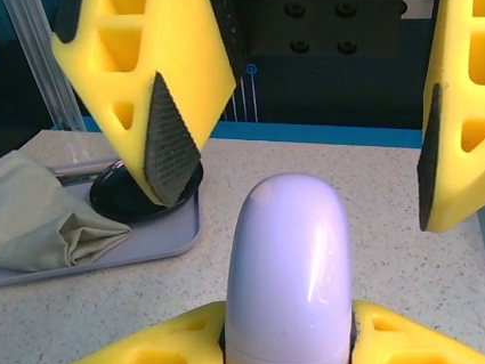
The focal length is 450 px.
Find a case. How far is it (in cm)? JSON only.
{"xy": [288, 305], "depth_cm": 6.2}
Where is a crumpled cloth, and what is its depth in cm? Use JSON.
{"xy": [26, 213], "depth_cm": 53.9}
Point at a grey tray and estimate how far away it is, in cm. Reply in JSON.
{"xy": [153, 243], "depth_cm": 51.9}
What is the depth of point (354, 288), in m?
0.451
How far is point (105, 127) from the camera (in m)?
0.087
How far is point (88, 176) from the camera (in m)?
0.641
